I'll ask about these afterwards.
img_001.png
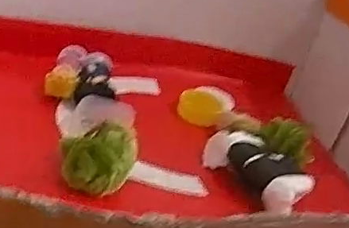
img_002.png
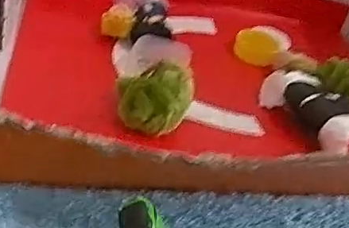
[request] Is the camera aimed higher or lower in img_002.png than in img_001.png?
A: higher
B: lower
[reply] B: lower
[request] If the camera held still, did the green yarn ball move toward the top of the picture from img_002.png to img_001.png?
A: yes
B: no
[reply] B: no
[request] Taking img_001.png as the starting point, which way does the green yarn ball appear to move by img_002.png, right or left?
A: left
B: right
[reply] B: right
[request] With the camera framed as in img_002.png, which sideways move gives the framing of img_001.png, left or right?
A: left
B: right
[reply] B: right
